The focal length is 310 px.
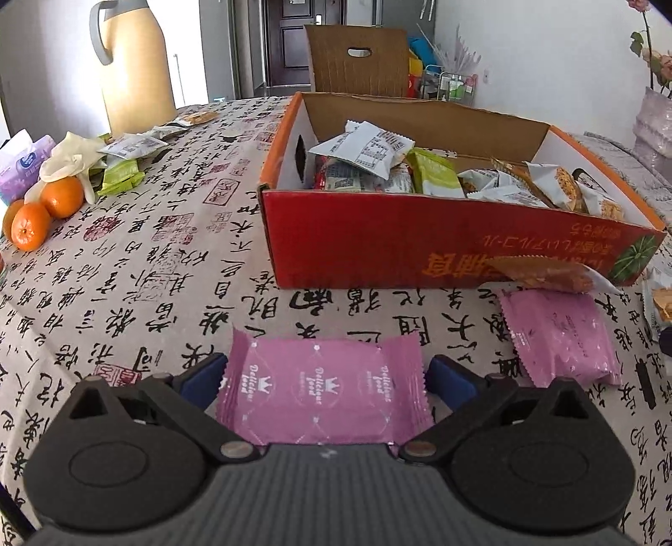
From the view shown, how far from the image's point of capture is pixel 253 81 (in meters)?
3.223

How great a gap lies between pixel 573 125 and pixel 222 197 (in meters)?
1.279

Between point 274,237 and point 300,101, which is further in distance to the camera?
point 300,101

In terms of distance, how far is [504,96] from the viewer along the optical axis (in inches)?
50.35

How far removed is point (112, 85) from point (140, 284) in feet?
1.481

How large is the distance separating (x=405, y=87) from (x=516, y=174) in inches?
38.23

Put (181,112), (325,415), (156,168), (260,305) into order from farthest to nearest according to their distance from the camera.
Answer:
(181,112) > (156,168) > (260,305) > (325,415)

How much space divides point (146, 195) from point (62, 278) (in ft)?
0.416

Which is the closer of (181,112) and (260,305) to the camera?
(260,305)

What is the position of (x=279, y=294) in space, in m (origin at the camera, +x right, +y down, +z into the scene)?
(-0.030, 0.008, 0.189)

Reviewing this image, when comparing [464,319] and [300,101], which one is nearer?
[464,319]

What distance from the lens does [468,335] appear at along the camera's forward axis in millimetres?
167

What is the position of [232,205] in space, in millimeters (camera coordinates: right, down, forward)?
(-84, -66, 258)

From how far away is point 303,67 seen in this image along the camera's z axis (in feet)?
12.248

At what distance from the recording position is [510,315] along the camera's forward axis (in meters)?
0.161

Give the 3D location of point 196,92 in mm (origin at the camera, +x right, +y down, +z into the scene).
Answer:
(-1130, -1594, 2130)

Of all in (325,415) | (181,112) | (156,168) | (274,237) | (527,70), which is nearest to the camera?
(325,415)

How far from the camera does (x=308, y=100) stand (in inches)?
11.78

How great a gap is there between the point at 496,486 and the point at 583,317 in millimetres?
164

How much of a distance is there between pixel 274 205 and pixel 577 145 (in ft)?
1.160

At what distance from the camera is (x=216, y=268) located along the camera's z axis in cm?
20.4

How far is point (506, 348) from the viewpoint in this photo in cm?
15.9

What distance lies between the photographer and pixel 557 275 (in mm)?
131
